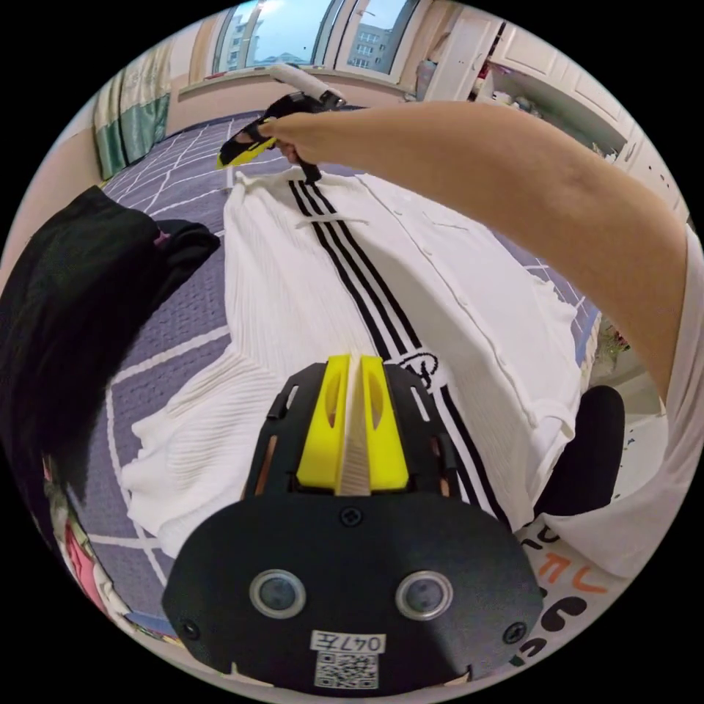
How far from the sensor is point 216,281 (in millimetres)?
177

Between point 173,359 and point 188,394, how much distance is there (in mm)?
53

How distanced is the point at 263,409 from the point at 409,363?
0.128m

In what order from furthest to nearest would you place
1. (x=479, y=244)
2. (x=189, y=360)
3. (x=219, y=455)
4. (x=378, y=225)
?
1. (x=479, y=244)
2. (x=378, y=225)
3. (x=189, y=360)
4. (x=219, y=455)

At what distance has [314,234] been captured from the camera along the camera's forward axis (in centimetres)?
22.8

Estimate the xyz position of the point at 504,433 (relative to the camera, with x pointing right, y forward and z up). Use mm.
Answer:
(161, 177, -83)

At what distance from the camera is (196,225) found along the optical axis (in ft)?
0.556

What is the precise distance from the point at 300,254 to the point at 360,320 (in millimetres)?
106

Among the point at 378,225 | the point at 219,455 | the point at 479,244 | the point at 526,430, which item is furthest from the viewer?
the point at 479,244

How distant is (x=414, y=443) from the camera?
0.072 metres

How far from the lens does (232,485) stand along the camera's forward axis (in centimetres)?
10.8

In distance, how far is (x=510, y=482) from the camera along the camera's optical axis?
0.153m

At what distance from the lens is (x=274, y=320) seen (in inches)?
6.70

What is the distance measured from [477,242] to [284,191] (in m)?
0.367

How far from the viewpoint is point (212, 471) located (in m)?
0.108

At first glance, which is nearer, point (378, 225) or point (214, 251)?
point (214, 251)

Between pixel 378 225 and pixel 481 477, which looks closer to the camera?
pixel 481 477

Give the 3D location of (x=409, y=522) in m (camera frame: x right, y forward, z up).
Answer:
(0.015, 0.043, -0.045)

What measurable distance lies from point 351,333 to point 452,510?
0.511 feet

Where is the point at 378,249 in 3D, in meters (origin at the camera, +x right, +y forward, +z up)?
(0.030, 0.241, 0.136)

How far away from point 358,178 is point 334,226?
22.2 cm

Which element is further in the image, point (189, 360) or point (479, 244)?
point (479, 244)

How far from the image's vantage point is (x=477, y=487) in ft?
0.487
